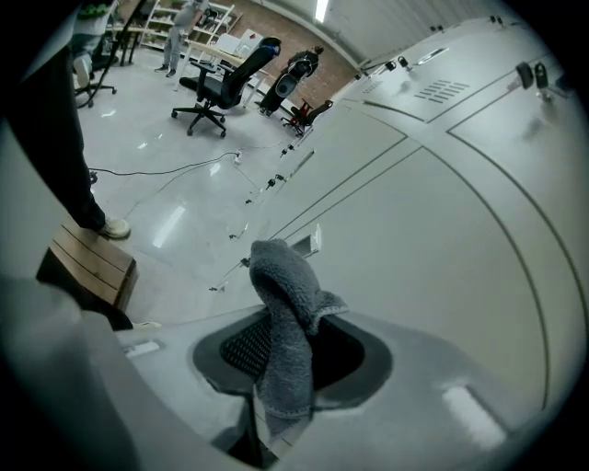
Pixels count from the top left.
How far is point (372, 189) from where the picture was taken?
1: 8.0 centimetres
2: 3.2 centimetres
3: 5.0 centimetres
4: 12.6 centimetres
4
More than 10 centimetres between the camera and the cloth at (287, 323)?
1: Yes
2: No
2
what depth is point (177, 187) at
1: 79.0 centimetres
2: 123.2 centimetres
1
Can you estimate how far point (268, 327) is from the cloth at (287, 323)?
1.7 centimetres
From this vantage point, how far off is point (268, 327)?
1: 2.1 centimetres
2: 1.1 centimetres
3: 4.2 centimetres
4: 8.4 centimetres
4
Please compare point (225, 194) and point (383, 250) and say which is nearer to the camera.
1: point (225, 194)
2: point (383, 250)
2
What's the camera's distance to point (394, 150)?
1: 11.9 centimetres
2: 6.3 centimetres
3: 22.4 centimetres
1
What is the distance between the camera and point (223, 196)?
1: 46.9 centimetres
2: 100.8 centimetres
2
